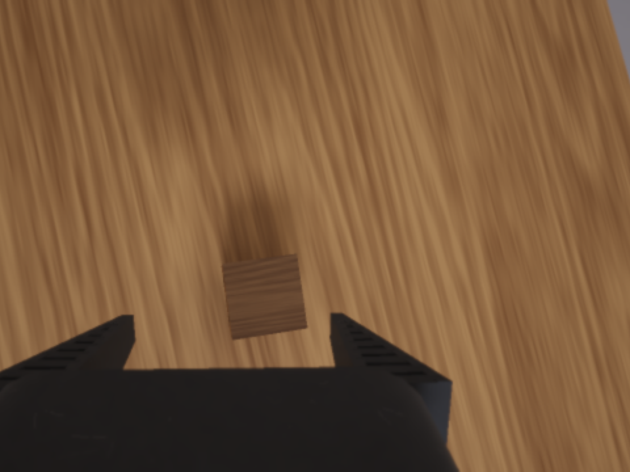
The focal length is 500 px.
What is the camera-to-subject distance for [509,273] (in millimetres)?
298

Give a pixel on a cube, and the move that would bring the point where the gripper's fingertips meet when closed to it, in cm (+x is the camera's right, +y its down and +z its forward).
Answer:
(264, 296), offset (0.4, -0.3, 6.4)

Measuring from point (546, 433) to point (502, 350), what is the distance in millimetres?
53

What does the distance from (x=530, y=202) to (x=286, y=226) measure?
5.77 inches

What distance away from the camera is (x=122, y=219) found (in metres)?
0.258

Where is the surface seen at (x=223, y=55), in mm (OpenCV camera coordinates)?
(-51, -101, 277)

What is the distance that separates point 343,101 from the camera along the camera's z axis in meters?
0.288

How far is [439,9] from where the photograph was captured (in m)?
0.306

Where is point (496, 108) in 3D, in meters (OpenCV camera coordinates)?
(0.108, -0.076, 0.307)

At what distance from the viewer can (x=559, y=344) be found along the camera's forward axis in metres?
0.300

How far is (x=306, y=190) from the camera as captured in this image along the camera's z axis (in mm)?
279

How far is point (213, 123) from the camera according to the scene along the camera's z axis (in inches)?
10.71

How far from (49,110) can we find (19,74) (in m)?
0.025

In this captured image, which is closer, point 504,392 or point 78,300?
point 78,300

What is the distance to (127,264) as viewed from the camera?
10.07 inches

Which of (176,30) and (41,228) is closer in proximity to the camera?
(41,228)

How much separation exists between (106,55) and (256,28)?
8.4cm
